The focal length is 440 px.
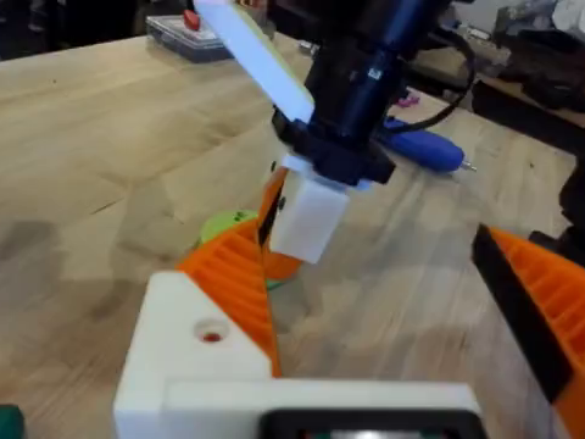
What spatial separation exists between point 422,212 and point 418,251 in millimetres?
82

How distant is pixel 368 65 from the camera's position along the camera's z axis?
252 mm

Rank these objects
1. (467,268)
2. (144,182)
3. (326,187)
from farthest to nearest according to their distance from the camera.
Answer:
(467,268) > (144,182) > (326,187)

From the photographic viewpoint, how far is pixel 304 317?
1.204ft

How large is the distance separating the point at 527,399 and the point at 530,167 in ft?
1.686

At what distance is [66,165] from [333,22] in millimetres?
319

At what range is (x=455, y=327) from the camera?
1.337 ft

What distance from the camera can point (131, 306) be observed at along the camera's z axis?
32.8 centimetres

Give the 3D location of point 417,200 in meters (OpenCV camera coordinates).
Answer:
(0.159, -0.024, 0.576)

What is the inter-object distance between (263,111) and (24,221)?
15.40 inches

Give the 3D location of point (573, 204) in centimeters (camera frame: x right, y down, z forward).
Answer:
(25.9, -1.4, 42.5)

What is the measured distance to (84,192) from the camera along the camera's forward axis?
0.416 meters

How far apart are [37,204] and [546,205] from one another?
2.163ft

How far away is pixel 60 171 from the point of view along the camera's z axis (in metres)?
0.430

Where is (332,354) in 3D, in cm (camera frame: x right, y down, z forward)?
(3.0, 10.4, 34.5)

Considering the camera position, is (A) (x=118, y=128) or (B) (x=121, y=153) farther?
(A) (x=118, y=128)

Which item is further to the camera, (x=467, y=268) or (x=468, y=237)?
(x=468, y=237)

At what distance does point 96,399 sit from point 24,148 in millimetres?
298

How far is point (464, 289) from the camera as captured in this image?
456 mm

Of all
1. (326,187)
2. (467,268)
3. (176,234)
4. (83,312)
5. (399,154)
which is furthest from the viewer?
(399,154)

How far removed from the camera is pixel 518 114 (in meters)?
1.668

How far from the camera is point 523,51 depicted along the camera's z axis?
186.4 centimetres

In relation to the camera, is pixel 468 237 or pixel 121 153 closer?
pixel 121 153
